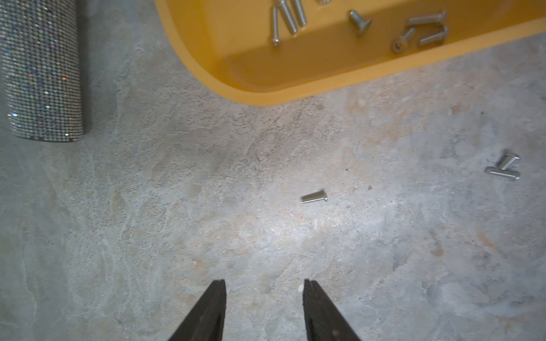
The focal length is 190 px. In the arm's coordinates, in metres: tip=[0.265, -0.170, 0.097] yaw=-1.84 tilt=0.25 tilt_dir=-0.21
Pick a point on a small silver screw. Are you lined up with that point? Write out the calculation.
Small silver screw: pixel (363, 24)
Where the gripper would land: (268, 213)
Offset right in the image ~ 0.068 m
Offset up in the image ~ 0.140 m
Image right, in the arm's axes = (cos(yaw), sin(yaw)) = (cos(-1.84), sin(-1.84)) = (-0.266, -0.964)
Image up, in the arm's axes = (-sin(yaw), cos(yaw)) = (0.964, -0.266)
Move = offset right * image right + offset up * image up = 0.068 * (-0.266, -0.964) + 0.140 * (0.964, -0.266) = (0.117, -0.103) m
New position = tip + move = (0.265, -0.170) + (0.117, -0.103) = (0.382, -0.273) m
Distance to move = sqrt(0.117**2 + (-0.103)**2) = 0.156 m
Lined up (within 0.02 m)? 0.156 >= 0.02, so no
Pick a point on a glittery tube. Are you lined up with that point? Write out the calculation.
Glittery tube: pixel (42, 111)
Where the gripper would land: (268, 213)
Offset right in the image ~ -0.158 m
Offset up in the image ~ 0.084 m
Image right, in the arm's axes = (cos(yaw), sin(yaw)) = (cos(-1.84), sin(-1.84)) = (-0.266, -0.964)
Image up, in the arm's axes = (-sin(yaw), cos(yaw)) = (0.964, -0.266)
Move = offset right * image right + offset up * image up = -0.158 * (-0.266, -0.964) + 0.084 * (0.964, -0.266) = (0.123, 0.130) m
New position = tip + move = (0.265, -0.170) + (0.123, 0.130) = (0.388, -0.040) m
Distance to move = sqrt(0.123**2 + 0.130**2) = 0.179 m
Lined up (within 0.02 m)? 0.179 >= 0.02, so no
